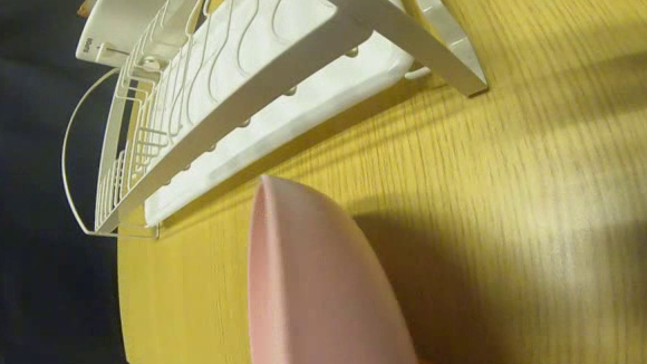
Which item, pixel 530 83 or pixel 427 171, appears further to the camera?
pixel 427 171

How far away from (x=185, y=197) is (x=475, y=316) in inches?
10.44

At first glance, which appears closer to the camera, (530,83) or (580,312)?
(580,312)

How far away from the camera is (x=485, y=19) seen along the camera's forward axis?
0.490 feet

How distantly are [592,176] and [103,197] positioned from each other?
0.448 m

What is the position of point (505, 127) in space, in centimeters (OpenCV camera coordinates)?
(7.3, -2.7, 13.4)

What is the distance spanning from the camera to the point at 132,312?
481 millimetres

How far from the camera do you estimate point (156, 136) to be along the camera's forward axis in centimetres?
44.8

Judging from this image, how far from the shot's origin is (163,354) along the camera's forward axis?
357mm

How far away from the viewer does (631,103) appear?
0.094 meters

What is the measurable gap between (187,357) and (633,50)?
1.374ft

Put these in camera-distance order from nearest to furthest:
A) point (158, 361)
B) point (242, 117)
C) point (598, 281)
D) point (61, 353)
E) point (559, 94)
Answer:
point (598, 281), point (559, 94), point (242, 117), point (158, 361), point (61, 353)

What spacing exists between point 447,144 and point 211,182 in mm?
189

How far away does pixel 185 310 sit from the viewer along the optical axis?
12.55 inches

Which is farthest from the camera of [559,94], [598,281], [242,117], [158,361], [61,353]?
[61,353]

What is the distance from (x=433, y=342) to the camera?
0.135 meters

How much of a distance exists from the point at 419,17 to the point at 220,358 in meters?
0.310

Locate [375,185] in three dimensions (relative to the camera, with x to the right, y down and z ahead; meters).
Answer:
(0.025, 0.002, 0.179)

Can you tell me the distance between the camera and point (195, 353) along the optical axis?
0.292 m

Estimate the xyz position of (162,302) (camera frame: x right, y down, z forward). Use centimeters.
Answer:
(-18.9, 15.2, 37.2)

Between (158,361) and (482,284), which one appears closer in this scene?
(482,284)

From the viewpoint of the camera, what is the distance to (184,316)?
318 mm

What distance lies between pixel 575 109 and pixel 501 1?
7.8 centimetres
